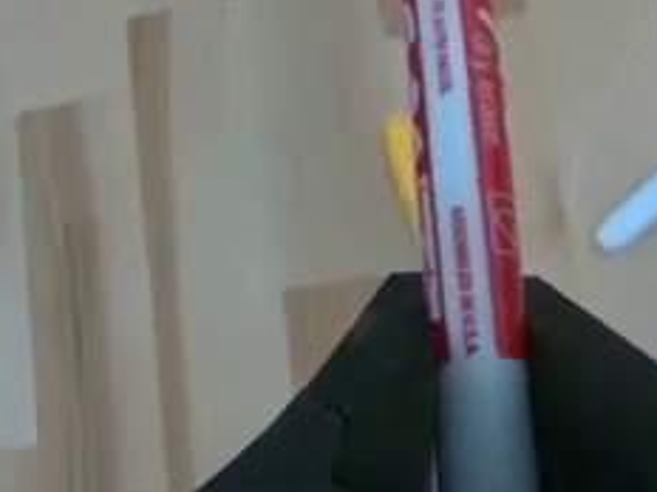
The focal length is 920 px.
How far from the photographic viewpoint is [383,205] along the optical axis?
289 millimetres

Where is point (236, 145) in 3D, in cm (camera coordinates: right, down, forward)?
(-3.0, -3.3, 30.2)

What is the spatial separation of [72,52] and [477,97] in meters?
0.25

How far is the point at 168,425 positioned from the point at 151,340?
1.07 inches

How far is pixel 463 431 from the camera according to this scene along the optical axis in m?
0.09

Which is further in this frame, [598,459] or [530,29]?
[530,29]

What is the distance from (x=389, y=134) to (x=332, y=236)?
3.7 centimetres

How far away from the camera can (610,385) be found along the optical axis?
7.6 cm

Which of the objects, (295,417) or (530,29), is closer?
(295,417)

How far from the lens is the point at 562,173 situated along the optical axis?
0.28 m

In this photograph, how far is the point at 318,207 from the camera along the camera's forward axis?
11.57 inches

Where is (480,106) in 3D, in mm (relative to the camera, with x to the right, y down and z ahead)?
(16, -15, 94)

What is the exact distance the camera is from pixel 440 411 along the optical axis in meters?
0.09

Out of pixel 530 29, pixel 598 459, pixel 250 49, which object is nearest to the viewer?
pixel 598 459

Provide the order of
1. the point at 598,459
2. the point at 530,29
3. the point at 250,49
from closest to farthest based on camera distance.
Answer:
the point at 598,459 < the point at 530,29 < the point at 250,49

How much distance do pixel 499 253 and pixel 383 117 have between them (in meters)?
0.20

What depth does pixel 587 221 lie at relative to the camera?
0.894 ft

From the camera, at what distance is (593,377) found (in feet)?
0.26

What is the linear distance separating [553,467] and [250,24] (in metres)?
0.25

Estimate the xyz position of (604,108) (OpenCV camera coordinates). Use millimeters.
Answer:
(84, -42, 273)

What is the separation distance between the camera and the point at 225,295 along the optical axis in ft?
0.98

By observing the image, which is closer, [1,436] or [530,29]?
[530,29]

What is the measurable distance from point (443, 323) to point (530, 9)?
0.21 meters
